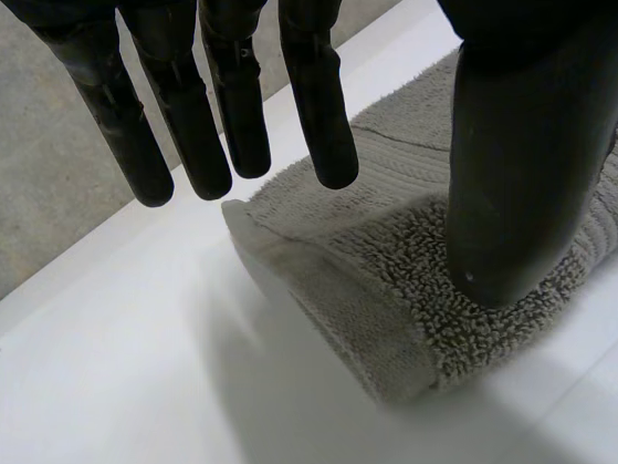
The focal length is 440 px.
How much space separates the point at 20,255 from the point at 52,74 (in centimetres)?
22.0

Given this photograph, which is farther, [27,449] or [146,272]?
[146,272]

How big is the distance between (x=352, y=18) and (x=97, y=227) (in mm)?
453

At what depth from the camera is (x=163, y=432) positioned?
0.193 metres

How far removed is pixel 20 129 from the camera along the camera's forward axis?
49.6 centimetres

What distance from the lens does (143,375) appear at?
23.0 centimetres

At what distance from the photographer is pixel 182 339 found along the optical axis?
24.2cm

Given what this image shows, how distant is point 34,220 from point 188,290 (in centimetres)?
35.5

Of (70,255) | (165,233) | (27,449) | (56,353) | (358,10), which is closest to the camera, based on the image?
(27,449)

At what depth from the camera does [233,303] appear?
0.812ft

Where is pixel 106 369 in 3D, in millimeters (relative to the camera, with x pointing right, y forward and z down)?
(-121, 255, 82)

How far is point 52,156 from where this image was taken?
516 millimetres

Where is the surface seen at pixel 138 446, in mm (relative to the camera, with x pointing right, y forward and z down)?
(-78, 193, 98)

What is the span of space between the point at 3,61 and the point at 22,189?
0.141 meters

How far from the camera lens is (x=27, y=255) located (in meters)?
0.531

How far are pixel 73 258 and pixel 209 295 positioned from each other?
0.990 feet

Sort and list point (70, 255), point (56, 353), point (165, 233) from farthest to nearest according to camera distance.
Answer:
point (70, 255) → point (165, 233) → point (56, 353)

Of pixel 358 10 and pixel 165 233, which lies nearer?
pixel 165 233

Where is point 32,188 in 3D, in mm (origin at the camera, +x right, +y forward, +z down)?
(-331, 516, -52)

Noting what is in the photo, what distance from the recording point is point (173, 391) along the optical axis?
0.210m

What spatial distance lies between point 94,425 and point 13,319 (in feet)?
0.882

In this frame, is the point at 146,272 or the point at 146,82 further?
the point at 146,82

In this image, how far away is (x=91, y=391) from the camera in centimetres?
24.3
